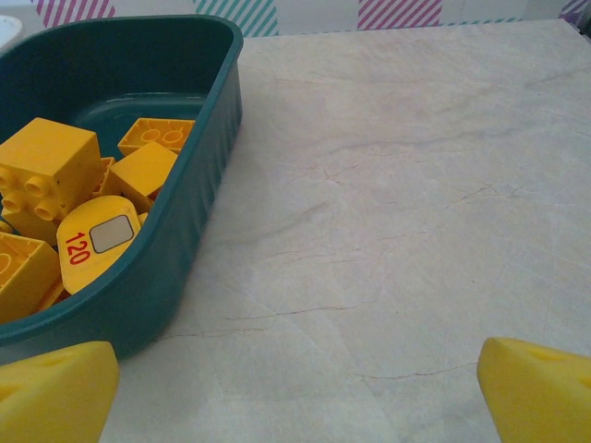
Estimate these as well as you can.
depth of pixel 404,157: 24 cm.
viewer distance to pixel 488,249: 19 cm.
3D dist pixel 412,371 to pixel 151,197: 15 cm.
